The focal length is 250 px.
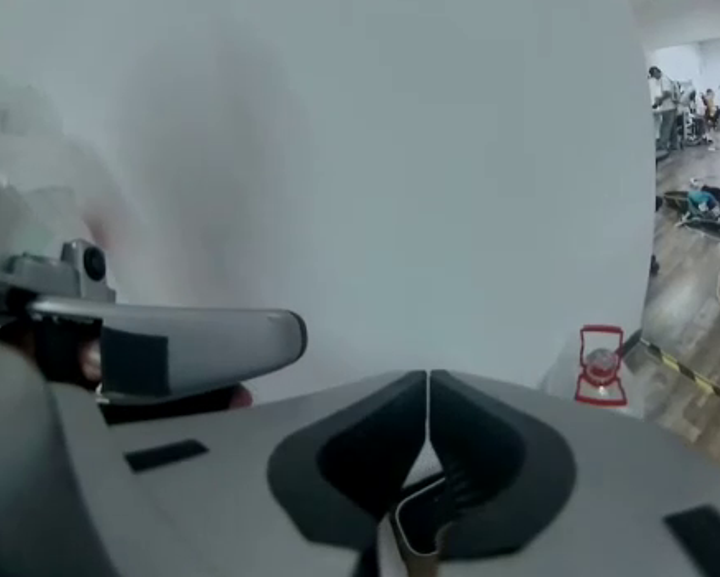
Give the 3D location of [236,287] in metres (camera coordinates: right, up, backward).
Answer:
(-0.193, -0.002, -0.389)

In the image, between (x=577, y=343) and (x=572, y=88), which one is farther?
(x=577, y=343)

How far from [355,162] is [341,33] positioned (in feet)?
0.614

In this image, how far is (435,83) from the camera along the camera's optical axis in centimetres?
27.7

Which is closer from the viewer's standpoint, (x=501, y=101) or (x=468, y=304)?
(x=501, y=101)

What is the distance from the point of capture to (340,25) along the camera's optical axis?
0.236 metres

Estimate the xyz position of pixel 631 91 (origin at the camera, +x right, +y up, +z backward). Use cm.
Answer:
(64.7, 47.9, -25.3)

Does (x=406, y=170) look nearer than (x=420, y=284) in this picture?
Yes

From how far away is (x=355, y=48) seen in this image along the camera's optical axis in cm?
25.2

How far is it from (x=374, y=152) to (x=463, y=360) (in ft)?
1.506

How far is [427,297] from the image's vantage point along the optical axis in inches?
17.12

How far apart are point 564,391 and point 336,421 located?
2.204ft

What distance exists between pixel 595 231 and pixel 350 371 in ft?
2.136

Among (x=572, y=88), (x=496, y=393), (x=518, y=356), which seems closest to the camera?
(x=496, y=393)

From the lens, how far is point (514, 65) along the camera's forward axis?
258 mm

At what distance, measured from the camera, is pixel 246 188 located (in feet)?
1.075

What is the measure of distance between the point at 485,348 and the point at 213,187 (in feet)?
1.941

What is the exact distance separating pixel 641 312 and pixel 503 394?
1.156 metres

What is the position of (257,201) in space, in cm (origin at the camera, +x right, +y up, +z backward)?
(-14.7, 11.6, -33.7)

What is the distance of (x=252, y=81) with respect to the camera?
0.265m

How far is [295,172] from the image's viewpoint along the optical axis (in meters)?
0.325

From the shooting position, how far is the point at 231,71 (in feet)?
0.839

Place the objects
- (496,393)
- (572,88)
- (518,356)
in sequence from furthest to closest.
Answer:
(518,356) → (572,88) → (496,393)
